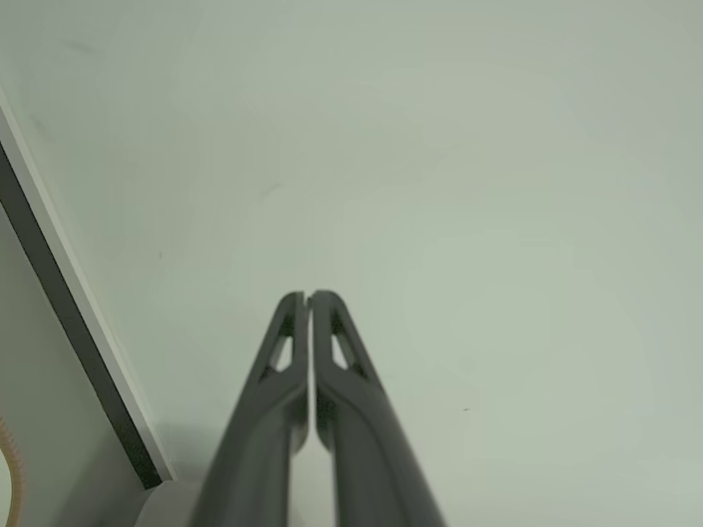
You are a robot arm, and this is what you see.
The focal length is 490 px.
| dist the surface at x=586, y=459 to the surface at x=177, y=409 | 68.8 cm |
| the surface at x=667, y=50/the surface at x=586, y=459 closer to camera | The surface at x=667, y=50 |
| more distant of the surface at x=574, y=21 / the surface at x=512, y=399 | The surface at x=512, y=399 |
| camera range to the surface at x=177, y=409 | 80.3 cm |
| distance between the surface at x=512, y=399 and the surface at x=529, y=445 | 10.9 cm |
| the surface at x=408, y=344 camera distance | 73.1 cm |
